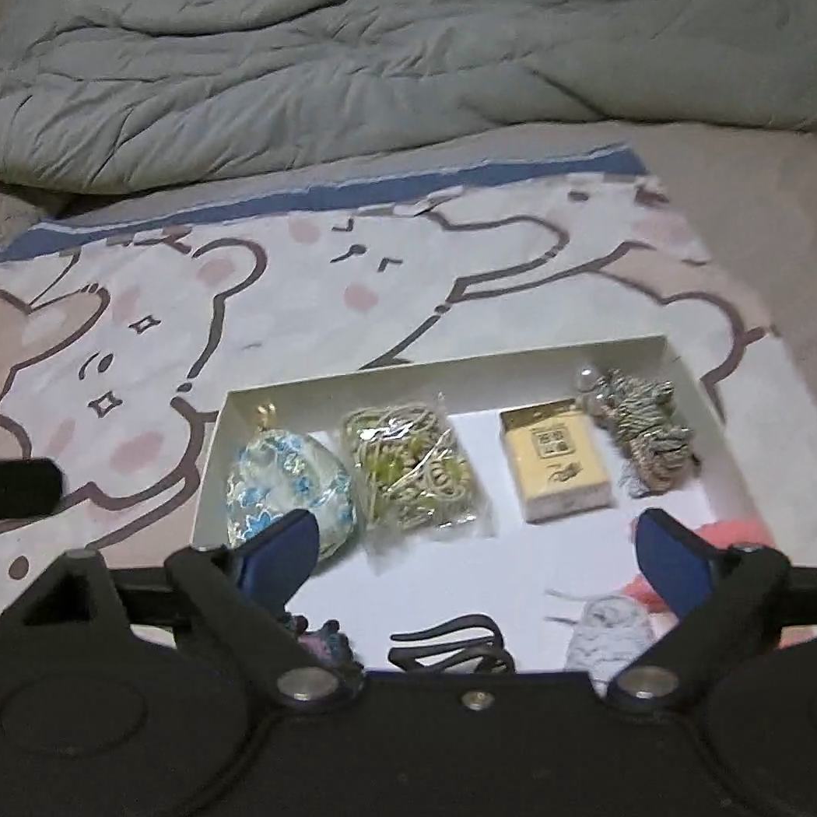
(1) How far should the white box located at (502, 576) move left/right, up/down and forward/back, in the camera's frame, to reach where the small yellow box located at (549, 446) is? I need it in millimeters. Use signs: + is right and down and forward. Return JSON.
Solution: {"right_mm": 30, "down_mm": -73, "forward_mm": 33}
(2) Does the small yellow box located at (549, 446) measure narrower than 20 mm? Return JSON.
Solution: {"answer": false}
